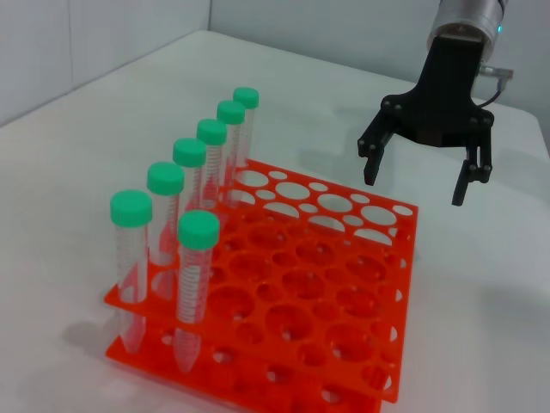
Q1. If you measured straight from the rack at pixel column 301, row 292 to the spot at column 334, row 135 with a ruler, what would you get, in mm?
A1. 356mm.

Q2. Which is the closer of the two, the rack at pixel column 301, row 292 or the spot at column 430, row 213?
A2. The rack at pixel column 301, row 292.

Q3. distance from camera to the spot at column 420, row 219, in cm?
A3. 53cm.

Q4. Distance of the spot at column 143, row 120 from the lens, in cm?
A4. 60cm.

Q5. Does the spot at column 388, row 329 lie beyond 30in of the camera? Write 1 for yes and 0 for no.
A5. 0

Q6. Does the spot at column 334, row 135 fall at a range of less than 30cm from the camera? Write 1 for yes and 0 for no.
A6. 0

